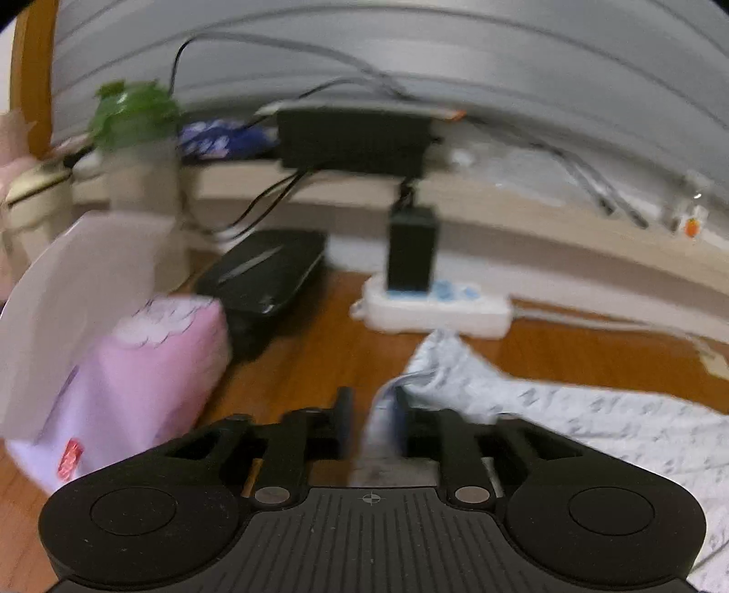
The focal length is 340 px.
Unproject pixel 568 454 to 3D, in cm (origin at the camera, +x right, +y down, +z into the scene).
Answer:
(5.0, 3.6, 7.2)

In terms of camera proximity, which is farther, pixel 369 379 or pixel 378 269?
pixel 378 269

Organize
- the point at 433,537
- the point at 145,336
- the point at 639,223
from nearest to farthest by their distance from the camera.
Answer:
1. the point at 433,537
2. the point at 145,336
3. the point at 639,223

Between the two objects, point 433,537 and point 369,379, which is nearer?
point 433,537

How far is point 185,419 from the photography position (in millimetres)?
169

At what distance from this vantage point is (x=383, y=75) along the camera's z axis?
11.93 inches

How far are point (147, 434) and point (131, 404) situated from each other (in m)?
0.016

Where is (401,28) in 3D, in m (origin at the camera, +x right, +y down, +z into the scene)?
(0.031, -0.302, 0.271)

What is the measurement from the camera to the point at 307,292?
12.77 inches

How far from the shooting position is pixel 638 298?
31.7 centimetres

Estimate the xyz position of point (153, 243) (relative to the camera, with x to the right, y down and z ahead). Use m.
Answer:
(-0.127, -0.040, 0.167)

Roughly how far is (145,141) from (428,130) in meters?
0.241

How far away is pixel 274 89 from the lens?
32.1 cm

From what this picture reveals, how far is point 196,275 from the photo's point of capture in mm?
337

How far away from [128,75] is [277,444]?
0.573 metres

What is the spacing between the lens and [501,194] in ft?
0.858

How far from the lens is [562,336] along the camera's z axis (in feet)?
0.972

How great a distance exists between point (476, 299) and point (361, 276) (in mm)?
127

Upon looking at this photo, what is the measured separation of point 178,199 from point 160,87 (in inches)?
4.68

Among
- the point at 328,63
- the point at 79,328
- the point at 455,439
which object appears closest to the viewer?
the point at 455,439

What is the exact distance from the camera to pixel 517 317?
1.032 ft

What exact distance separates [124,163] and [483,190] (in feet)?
1.032

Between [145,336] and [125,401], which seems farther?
[145,336]
